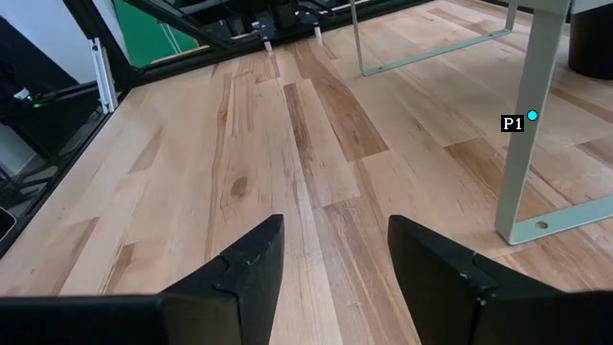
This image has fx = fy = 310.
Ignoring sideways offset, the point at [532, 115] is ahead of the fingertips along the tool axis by 5.1 cm.
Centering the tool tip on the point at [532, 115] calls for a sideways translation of 9.3 cm to the right.
